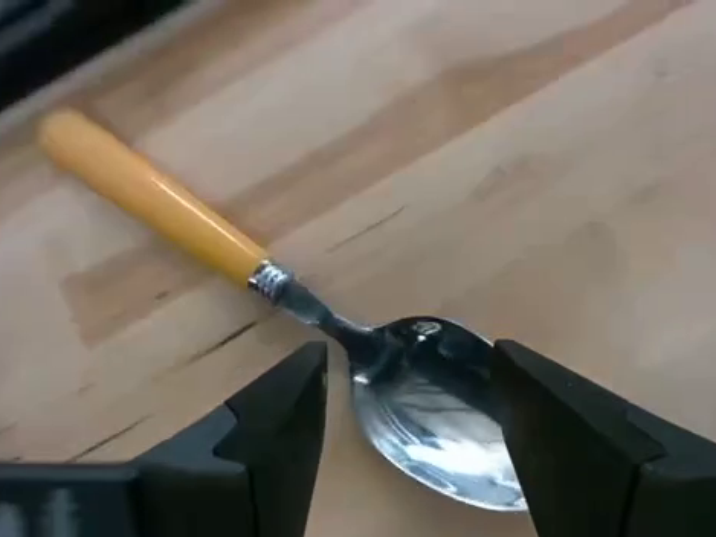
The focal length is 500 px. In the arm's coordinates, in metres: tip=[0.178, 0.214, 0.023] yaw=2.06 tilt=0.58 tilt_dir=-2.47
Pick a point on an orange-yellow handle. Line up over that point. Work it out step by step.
Orange-yellow handle: pixel (81, 145)
Going straight down, the gripper lands at: (419, 369)
Offset right in the picture ≈ -0.104 m
Offset up in the picture ≈ 0.069 m
Picture right, in the arm's axes = (cos(yaw), sin(yaw)) = (cos(2.06), sin(2.06)) = (-0.470, 0.883)
Picture up, in the arm's axes = (-sin(yaw), cos(yaw)) = (-0.883, -0.470)
Move = offset right × picture right + offset up × picture up = -0.104 × (-0.470, 0.883) + 0.069 × (-0.883, -0.470) = (-0.012, -0.124) m
Goal = tip + move = (0.178, 0.214) + (-0.012, -0.124) = (0.166, 0.090) m
Length of the move = √((-0.012)² + (-0.124)²) = 0.125 m
Lined up before moving (within 0.02 m)? 0.125 ≥ 0.02, so no
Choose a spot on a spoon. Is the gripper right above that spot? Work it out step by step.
Spoon: pixel (417, 357)
Going straight down, the gripper lands at: (419, 369)
Offset right in the picture ≈ -0.001 m
Offset up in the picture ≈ 0.003 m
Picture right, in the arm's axes = (cos(yaw), sin(yaw)) = (cos(2.06), sin(2.06)) = (-0.470, 0.883)
Picture up, in the arm's axes = (-sin(yaw), cos(yaw)) = (-0.883, -0.470)
Move = offset right × picture right + offset up × picture up = -0.001 × (-0.470, 0.883) + 0.003 × (-0.883, -0.470) = (-0.002, -0.002) m
Goal = tip + move = (0.178, 0.214) + (-0.002, -0.002) = (0.176, 0.212) m
Length of the move = √((-0.002)² + (-0.002)²) = 0.003 m
Lined up (within 0.02 m)? 0.003 < 0.02, so yes
